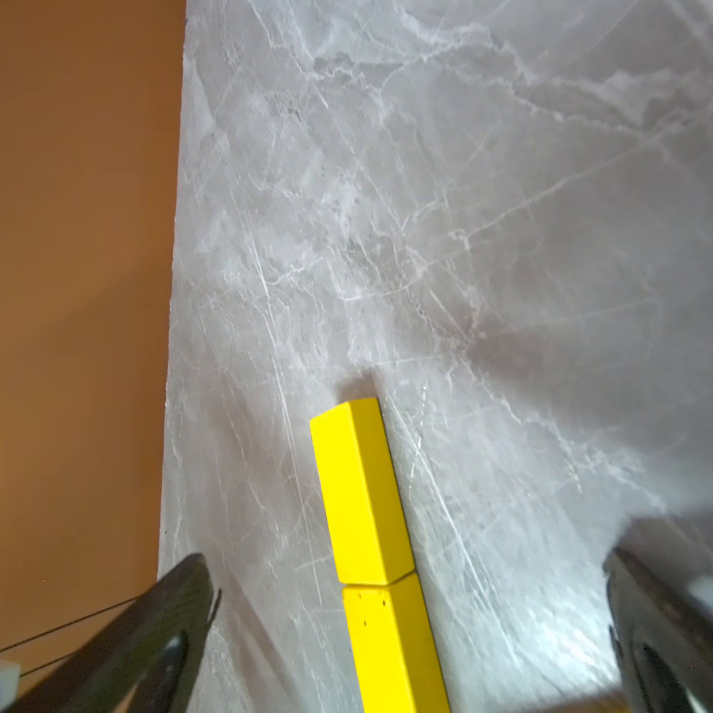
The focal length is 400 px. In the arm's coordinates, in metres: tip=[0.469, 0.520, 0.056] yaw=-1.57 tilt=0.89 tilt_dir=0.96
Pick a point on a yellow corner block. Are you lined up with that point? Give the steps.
Yellow corner block: pixel (388, 622)
Where the gripper would land if lowered vertically: (502, 526)
Error right in the image ≈ -0.035 m
Error up in the image ≈ -0.036 m
Image right, in the arm's axes = (cos(yaw), sin(yaw)) = (cos(-1.57), sin(-1.57)) = (0.001, -1.000)
Image up, in the arm's axes = (-sin(yaw), cos(yaw)) = (1.000, 0.001)
Move = error right × image right + error up × image up = -0.035 × (0.001, -1.000) + (-0.036) × (1.000, 0.001) = (-0.036, 0.035) m
New position = tip + move = (0.469, 0.520) + (-0.036, 0.035) = (0.433, 0.555) m
Distance to move = √((-0.036)² + 0.035²) = 0.050 m
Lined up (within 0.02 m)? 0.050 ≥ 0.02, so no
